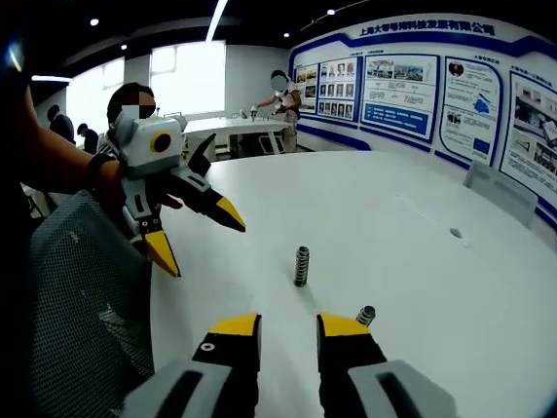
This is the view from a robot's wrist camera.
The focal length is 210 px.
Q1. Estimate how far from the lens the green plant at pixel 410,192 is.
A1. Not in frame.

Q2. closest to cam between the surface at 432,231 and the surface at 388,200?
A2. The surface at 432,231.

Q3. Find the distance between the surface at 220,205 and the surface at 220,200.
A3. Approximately 0.8 centimetres.

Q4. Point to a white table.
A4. 413,242

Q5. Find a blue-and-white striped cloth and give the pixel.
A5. Not visible.

